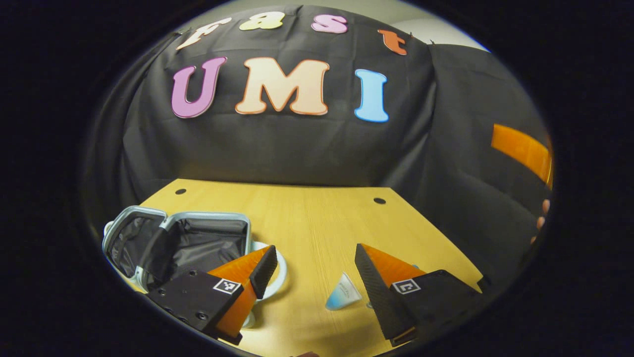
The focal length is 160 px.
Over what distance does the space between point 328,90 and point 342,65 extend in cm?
16.1

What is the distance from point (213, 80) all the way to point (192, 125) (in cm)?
23.3

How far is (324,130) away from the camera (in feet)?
1.99

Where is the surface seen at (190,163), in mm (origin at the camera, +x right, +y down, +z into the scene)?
(-572, -91, 556)

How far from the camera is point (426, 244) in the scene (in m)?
0.35

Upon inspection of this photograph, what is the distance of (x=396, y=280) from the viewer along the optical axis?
0.07m

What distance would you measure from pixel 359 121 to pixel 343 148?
151 millimetres

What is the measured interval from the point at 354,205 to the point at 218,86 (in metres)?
0.75

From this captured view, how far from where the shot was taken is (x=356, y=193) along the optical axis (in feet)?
2.15

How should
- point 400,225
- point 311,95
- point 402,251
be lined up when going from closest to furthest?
point 402,251 → point 400,225 → point 311,95

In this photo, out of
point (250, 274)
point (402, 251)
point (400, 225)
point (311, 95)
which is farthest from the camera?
point (311, 95)

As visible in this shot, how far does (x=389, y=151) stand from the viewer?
2.306ft

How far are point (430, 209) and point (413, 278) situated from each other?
0.97 meters

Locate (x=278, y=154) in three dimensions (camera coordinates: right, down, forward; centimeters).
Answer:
(-15.3, -12.1, 61.7)

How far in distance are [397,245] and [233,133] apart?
0.71 m

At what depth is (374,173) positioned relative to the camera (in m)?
0.74

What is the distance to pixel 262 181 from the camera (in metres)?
0.66

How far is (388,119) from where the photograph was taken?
63.0 centimetres

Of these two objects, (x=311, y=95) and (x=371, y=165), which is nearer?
(x=311, y=95)

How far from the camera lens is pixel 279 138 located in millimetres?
587

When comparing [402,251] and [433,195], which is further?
[433,195]

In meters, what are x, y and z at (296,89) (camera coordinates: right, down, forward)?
(-0.073, -0.395, 0.509)
